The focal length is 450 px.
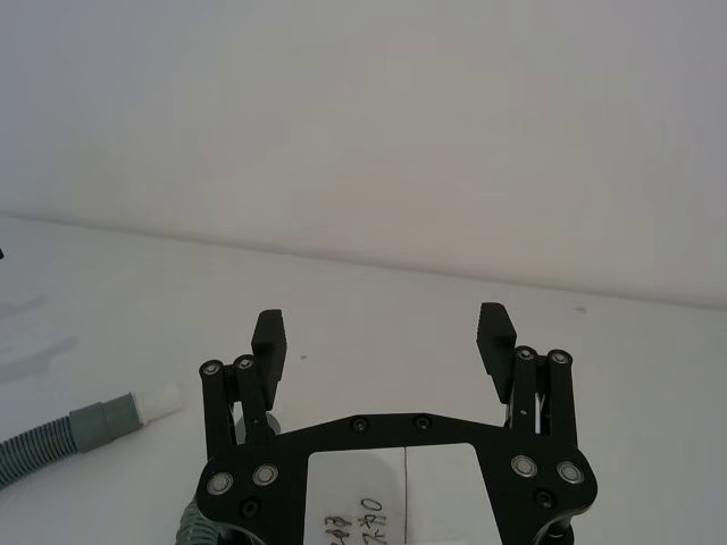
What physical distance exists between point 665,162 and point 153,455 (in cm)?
46.2

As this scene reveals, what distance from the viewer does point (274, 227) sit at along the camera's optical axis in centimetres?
50.6

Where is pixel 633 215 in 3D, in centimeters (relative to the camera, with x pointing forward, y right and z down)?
(41.9, 25.3, -5.4)

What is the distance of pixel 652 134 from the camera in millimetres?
380

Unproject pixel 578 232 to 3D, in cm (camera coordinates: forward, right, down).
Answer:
(43.8, 21.0, -4.0)

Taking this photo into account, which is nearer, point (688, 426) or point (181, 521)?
point (181, 521)

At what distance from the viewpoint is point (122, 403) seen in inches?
11.10

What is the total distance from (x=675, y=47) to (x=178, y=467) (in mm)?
469

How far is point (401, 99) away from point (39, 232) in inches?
16.52

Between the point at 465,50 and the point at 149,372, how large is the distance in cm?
36.0

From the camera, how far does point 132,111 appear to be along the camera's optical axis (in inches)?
18.24

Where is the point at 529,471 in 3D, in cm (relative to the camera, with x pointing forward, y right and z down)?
(10.7, 4.0, 4.8)

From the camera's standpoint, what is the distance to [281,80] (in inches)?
16.35

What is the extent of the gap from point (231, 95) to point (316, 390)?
0.971 feet

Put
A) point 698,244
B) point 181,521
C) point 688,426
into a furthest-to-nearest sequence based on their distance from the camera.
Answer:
point 698,244 → point 688,426 → point 181,521

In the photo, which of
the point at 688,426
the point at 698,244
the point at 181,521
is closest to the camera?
the point at 181,521

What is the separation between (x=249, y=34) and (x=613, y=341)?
0.423 metres

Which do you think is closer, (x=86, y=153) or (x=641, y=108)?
(x=641, y=108)

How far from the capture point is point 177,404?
0.997ft

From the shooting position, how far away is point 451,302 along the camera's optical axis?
1.391ft

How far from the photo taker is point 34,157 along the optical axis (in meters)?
0.517

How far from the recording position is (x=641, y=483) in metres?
0.278

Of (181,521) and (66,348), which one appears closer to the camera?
(181,521)
